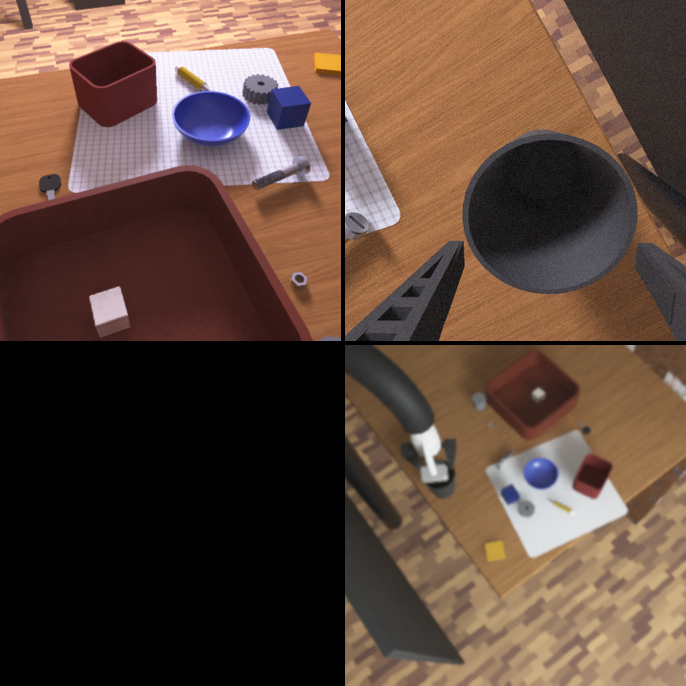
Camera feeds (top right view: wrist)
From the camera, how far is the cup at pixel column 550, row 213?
About 21.6 centimeters
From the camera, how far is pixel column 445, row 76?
About 21.3 centimeters
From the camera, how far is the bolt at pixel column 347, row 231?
About 23.2 centimeters
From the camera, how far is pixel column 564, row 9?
About 94.9 centimeters
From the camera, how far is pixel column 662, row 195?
About 71.0 centimeters
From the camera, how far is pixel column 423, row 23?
About 20.2 centimeters
